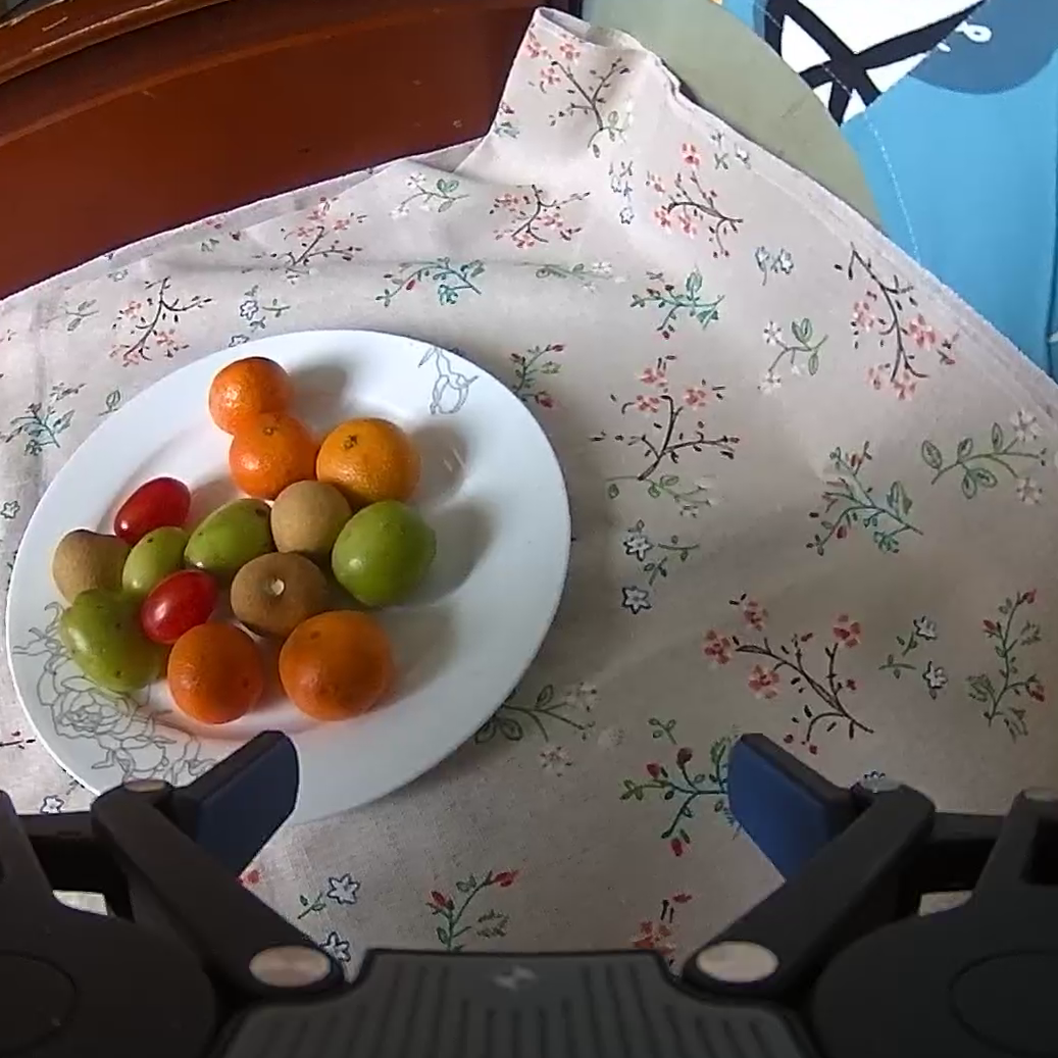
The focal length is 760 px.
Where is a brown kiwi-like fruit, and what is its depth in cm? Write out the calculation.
Position in the image: (281, 590)
Endpoints: (237, 618), (317, 567)
Size in the image = √((317 - 237)² + (618 - 567)²) = 95 px
Real size ≈ 2.9 cm
Distance = focal length × real size / size in the image = 760 × 2.9 / 95 = 23.2 cm
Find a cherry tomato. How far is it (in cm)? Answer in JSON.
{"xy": [162, 502], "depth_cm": 24.9}
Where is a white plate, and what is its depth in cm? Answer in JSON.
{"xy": [491, 493], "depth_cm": 26.0}
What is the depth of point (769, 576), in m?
0.248
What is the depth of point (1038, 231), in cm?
16.3
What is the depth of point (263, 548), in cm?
23.5
